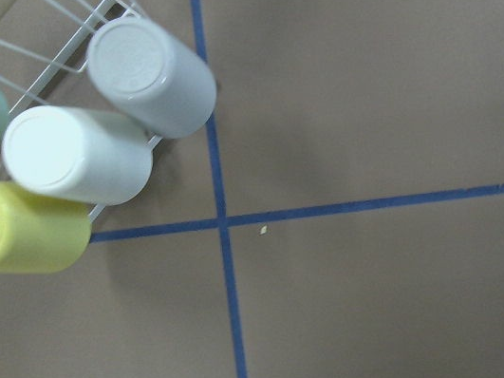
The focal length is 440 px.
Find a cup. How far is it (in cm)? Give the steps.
Location: (141, 68)
Opposite edges: (124, 112), (178, 41)
Size in pixels = sqrt((178 - 124)^2 + (112 - 41)^2) = 89 px
Physical size ≈ 6.0 cm
Depth = focal length * physical size / size in pixels = 440 * 6.0 / 89 = 29.7 cm
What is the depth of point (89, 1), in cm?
43.6
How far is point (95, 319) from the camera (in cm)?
42.7
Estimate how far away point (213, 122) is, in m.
0.43
